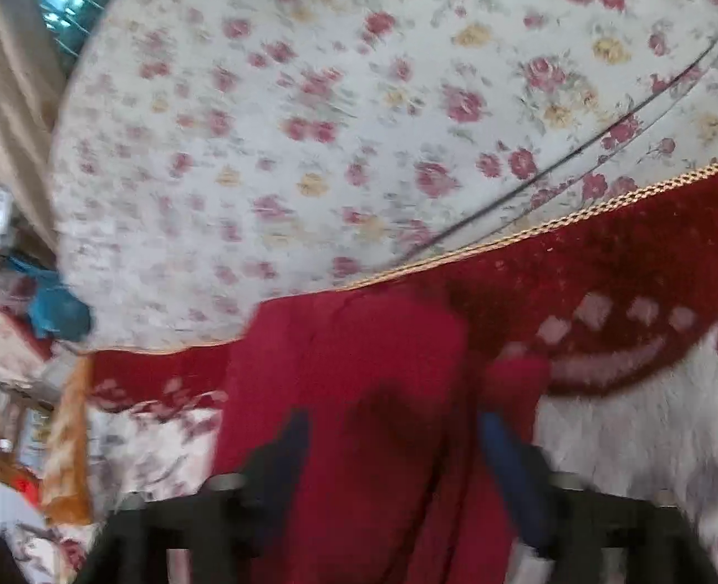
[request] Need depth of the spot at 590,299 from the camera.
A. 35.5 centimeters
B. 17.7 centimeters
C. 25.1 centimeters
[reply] B. 17.7 centimeters
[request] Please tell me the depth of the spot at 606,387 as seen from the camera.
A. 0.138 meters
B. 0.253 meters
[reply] A. 0.138 meters
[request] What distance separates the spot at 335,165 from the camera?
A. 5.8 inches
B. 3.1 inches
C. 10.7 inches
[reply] C. 10.7 inches
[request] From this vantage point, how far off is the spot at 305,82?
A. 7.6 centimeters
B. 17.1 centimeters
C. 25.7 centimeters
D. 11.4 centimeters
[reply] C. 25.7 centimeters
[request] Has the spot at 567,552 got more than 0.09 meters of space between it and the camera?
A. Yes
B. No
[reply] B. No
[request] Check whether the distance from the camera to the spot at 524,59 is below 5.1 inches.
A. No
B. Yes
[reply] A. No
